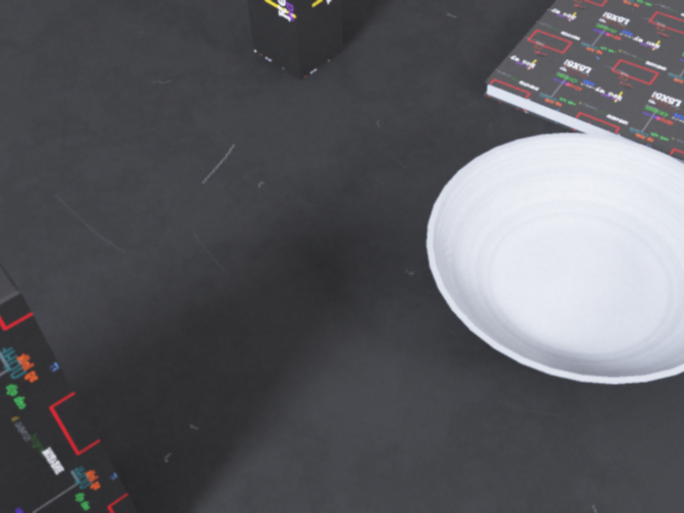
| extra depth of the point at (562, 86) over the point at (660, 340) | 116 millimeters. |
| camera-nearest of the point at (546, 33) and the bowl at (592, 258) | The bowl at (592, 258). |
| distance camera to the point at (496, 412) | 431 millimeters. |
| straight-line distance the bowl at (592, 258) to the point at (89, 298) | 272 millimeters. |
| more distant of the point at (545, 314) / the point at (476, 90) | The point at (476, 90). |
